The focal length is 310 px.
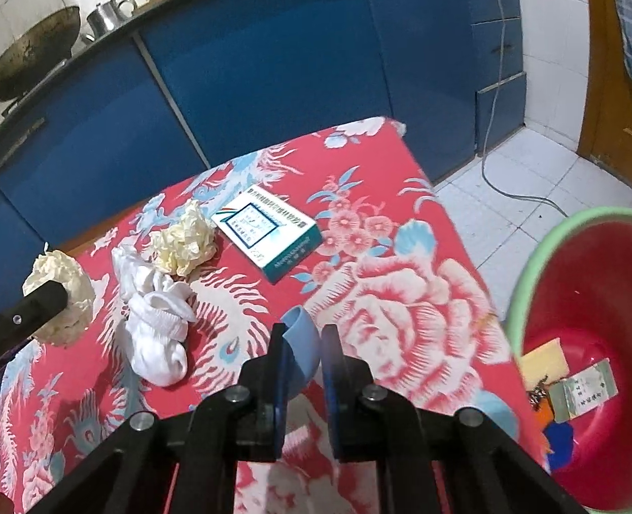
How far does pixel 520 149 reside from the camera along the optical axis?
100.8cm

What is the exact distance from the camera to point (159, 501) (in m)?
0.050

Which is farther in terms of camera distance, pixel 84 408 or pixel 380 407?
pixel 84 408

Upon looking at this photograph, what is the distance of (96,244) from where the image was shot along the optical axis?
34.6 centimetres

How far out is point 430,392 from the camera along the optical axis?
139 mm

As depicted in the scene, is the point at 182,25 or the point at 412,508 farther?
the point at 182,25

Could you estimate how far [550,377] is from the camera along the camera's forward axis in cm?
29.6

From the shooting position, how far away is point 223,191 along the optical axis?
313mm

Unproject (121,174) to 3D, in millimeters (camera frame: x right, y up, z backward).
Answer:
(-367, 156, -495)

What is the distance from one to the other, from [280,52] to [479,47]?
677 millimetres

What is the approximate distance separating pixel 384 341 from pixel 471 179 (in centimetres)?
101.2

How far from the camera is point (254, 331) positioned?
194 millimetres

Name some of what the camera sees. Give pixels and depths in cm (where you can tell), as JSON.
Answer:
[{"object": "cable", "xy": [483, 163]}, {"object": "wok", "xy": [28, 54]}, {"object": "white crumpled sock-like cloth", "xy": [154, 323], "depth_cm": 17.3}]

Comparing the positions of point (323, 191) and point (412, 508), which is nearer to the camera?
point (412, 508)

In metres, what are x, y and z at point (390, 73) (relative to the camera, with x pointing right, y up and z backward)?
(0.185, 0.445, -0.652)

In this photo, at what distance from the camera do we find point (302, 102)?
23.58 inches

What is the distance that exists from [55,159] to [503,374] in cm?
67.1

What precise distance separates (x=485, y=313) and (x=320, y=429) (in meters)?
0.109
